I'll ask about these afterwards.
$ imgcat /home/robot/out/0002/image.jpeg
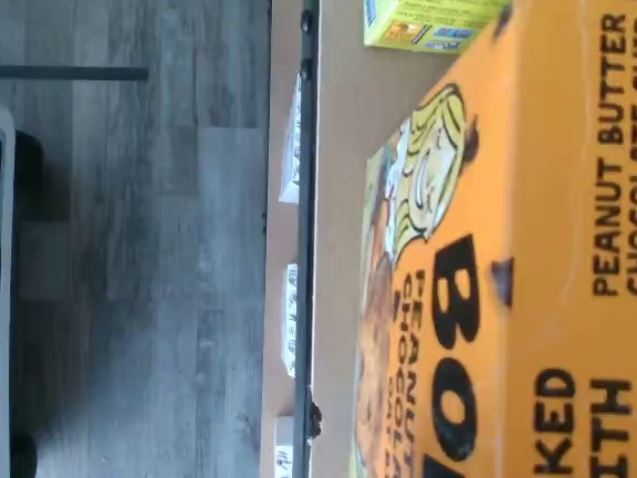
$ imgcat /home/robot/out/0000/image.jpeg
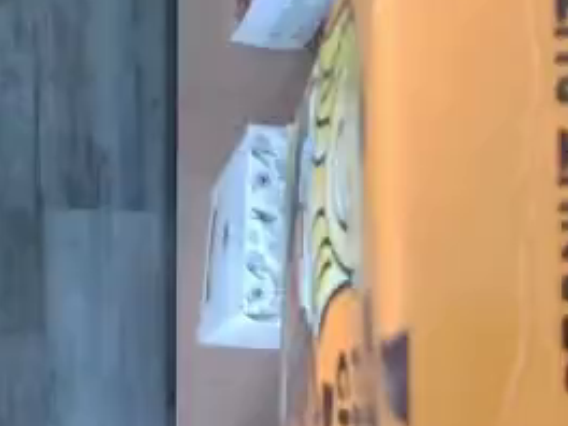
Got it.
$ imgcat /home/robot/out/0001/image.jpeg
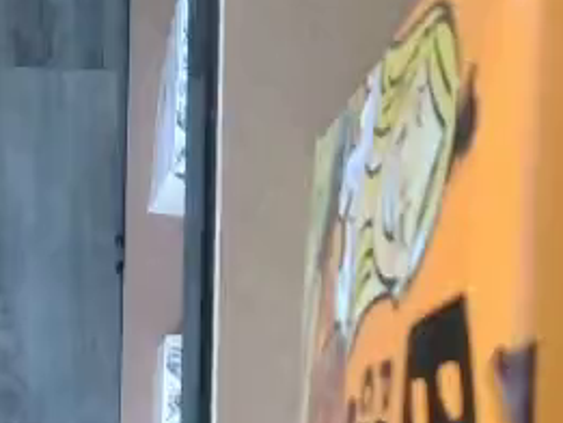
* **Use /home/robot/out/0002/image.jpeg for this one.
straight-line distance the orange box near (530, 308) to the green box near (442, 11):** 14.8 cm
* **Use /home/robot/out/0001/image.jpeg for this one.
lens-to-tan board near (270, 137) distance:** 26.1 cm
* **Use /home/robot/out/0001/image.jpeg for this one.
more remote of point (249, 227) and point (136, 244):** Point (136, 244)
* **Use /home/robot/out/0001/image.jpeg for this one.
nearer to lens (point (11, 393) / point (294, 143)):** Point (294, 143)
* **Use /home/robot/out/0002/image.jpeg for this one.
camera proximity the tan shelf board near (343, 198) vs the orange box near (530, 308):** The orange box
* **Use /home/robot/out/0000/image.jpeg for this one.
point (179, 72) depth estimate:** 100.0 cm
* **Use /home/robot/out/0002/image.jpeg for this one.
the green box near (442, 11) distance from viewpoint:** 22.6 cm
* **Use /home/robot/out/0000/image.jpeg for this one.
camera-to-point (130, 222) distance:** 104.2 cm
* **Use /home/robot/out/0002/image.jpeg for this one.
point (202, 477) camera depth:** 93.0 cm
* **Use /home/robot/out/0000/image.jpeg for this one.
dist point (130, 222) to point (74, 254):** 5.2 cm
